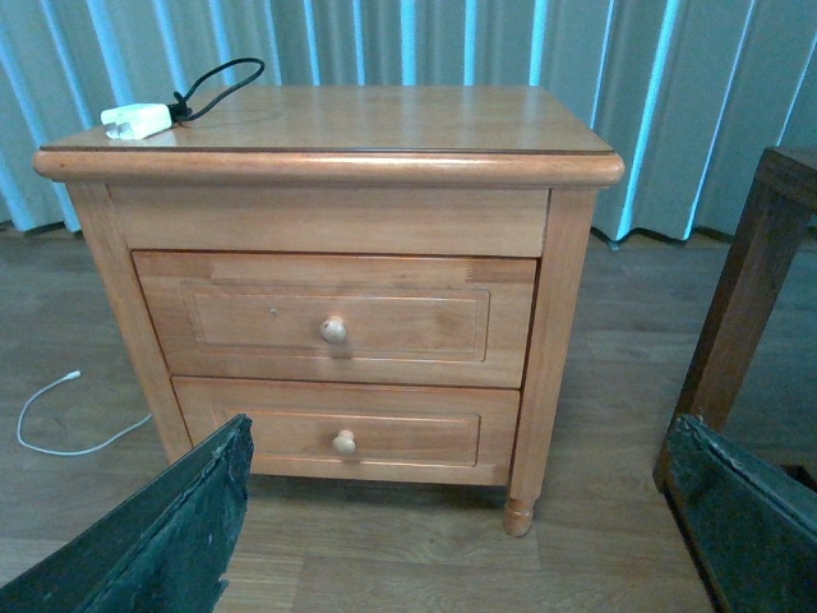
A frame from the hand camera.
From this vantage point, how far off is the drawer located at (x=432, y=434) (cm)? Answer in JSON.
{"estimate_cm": 56.5}
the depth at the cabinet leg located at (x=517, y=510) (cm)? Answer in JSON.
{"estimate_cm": 63.7}
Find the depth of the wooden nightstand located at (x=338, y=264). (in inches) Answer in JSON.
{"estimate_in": 18.2}
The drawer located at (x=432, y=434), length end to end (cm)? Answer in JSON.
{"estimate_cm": 37.3}
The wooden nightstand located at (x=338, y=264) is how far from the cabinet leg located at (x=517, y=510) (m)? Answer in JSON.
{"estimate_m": 0.395}
